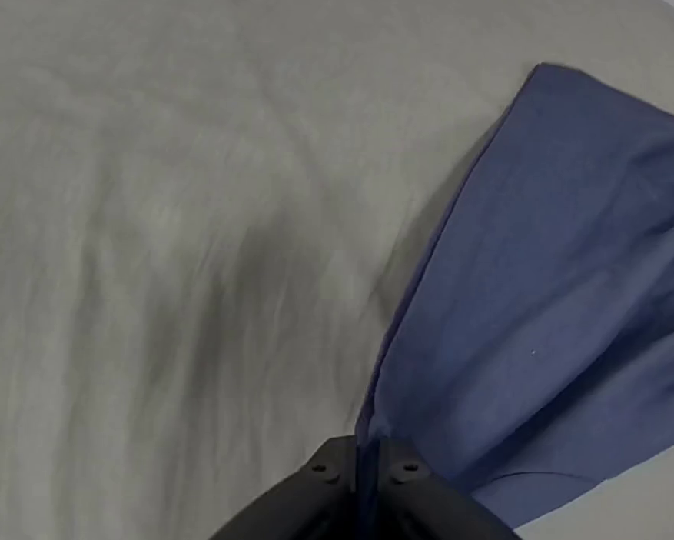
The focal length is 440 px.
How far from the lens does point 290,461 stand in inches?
7.01

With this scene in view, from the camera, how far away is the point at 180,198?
0.737ft

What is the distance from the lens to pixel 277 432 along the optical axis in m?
0.182

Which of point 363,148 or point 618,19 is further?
point 618,19

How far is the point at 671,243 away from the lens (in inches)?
9.94

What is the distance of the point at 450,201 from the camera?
0.257 m

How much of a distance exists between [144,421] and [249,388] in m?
0.049

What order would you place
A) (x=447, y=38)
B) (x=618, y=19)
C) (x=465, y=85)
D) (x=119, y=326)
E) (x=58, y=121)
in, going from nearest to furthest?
(x=119, y=326) → (x=58, y=121) → (x=465, y=85) → (x=447, y=38) → (x=618, y=19)

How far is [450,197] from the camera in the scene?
258 millimetres

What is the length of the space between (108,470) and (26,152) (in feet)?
0.622

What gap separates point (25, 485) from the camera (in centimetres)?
14.4

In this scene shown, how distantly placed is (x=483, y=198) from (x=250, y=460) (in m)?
0.195

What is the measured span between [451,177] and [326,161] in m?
0.081

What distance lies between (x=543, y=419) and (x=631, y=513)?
9.5cm

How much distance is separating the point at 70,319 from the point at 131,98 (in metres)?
0.151

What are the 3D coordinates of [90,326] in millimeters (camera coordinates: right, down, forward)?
(-116, 27, 183)

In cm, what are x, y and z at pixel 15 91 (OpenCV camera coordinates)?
(-22.9, -12.2, 23.7)

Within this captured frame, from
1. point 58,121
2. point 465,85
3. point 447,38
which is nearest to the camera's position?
point 58,121

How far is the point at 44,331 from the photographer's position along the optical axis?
0.177 m

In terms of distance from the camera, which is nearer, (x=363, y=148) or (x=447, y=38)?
(x=363, y=148)

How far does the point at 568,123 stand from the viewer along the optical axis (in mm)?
299

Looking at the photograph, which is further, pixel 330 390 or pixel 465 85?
pixel 465 85

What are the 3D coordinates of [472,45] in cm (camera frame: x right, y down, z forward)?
(12.1, -20.5, 35.0)
